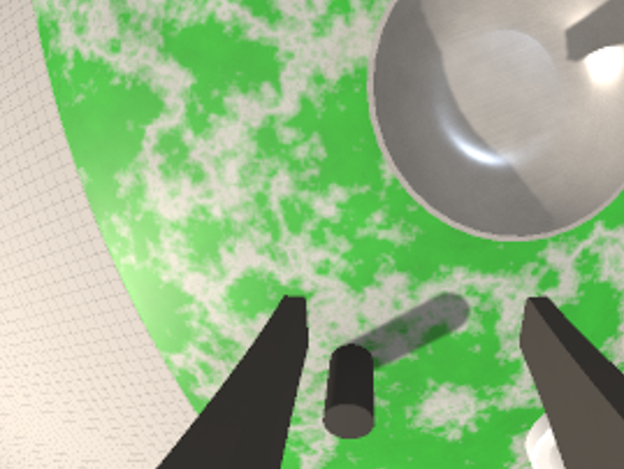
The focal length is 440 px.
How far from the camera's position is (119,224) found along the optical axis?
284mm

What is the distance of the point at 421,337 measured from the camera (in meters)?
0.285

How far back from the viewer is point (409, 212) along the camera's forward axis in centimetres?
25.7

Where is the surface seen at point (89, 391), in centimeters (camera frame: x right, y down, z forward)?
(-69.2, 48.8, 120.5)

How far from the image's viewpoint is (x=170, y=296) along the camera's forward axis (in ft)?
0.974

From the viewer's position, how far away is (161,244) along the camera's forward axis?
0.285m

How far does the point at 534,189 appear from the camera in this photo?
22.7 cm

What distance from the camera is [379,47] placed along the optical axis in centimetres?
19.1

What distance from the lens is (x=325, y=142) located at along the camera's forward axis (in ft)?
0.817

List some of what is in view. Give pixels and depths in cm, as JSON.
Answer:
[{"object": "cylinder", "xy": [349, 393], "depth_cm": 24.3}, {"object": "bowl", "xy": [513, 87], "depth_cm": 22.0}]

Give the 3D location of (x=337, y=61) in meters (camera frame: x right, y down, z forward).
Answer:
(0.012, -0.095, 0.233)
